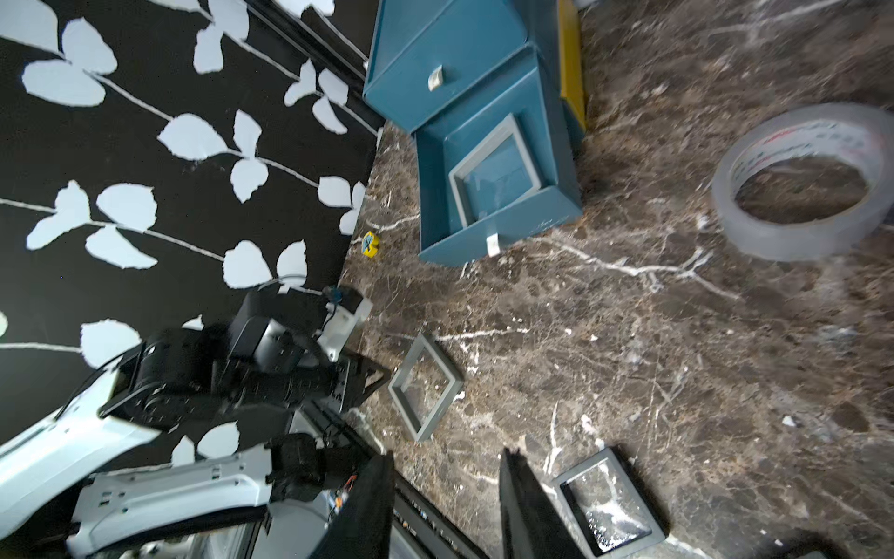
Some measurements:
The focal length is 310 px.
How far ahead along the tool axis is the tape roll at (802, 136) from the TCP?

about 209 millimeters

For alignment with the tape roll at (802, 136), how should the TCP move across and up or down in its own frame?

right 281 millimeters / up 77 millimeters

